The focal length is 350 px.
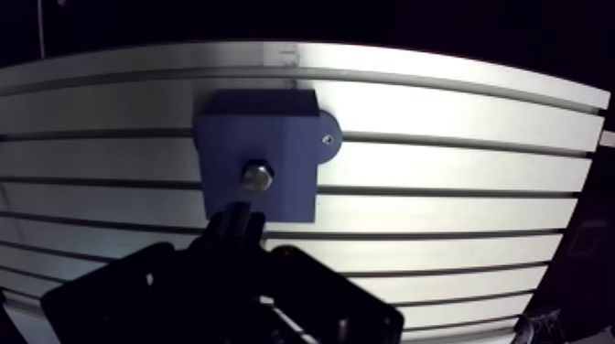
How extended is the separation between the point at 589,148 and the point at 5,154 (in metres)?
0.633

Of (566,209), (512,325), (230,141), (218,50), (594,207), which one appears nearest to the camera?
(230,141)

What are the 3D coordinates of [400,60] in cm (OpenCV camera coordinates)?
(7.4, -9.2, 25.1)

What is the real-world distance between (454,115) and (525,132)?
0.081 m

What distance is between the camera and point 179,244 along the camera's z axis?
331 mm

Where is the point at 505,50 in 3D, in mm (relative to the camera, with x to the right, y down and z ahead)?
(596, -386, 859)

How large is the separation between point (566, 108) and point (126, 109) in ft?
1.341

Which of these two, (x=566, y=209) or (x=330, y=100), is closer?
(x=330, y=100)

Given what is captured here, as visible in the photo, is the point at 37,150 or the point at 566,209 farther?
the point at 566,209

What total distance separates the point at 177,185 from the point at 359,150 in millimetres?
164

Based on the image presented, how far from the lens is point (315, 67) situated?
9.97 inches

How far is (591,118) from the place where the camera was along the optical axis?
267mm

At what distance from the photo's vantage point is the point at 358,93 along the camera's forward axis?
26.3cm

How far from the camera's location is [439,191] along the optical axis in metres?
0.311

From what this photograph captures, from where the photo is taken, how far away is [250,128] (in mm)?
203

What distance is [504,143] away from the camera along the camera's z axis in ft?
0.951

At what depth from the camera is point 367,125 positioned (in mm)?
275

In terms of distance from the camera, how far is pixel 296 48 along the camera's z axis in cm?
24.7

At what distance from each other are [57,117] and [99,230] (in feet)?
0.417

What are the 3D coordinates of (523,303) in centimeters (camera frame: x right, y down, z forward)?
(30.0, 16.7, 39.1)

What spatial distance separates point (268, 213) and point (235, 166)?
0.128ft

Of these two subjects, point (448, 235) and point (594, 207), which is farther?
point (594, 207)

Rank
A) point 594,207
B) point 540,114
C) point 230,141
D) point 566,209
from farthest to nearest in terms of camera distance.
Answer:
point 594,207
point 566,209
point 540,114
point 230,141
